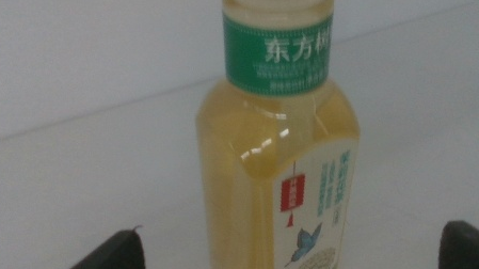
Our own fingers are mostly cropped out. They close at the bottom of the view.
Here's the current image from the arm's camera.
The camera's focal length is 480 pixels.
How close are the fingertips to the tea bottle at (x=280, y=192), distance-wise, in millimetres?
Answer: About 71 millimetres.
